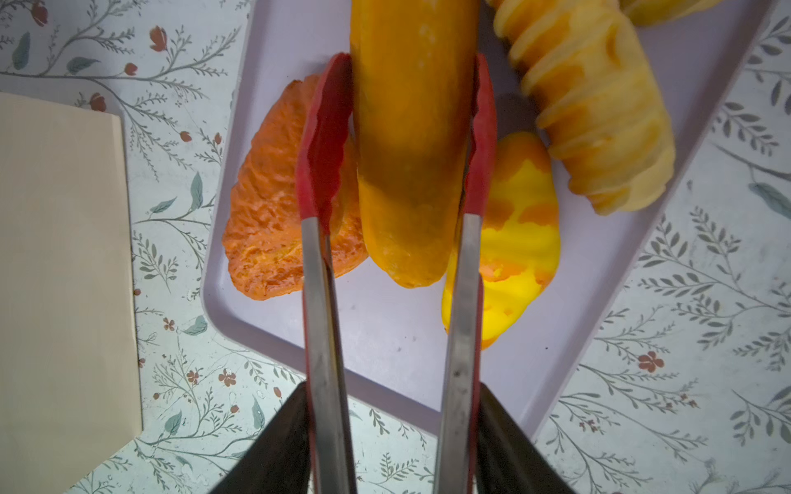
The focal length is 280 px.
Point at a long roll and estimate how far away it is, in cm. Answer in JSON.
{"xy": [411, 171], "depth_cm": 13.5}
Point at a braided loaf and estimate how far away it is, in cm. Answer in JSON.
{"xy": [600, 128], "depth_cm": 11.3}
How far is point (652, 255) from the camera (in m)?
0.173
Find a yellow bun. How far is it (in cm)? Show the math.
Pixel: (513, 239)
Edges: (518, 318), (524, 132)
Size in pixels = √((524 - 518)² + (318 - 132)²) = 186 px
Actual size ≈ 9.8 cm
Distance = focal length × actual size / size in pixels = 280 × 9.8 / 186 = 14.8 cm
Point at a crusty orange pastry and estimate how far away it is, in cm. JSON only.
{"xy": [265, 214], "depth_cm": 15.9}
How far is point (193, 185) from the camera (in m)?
0.217
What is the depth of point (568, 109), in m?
0.118
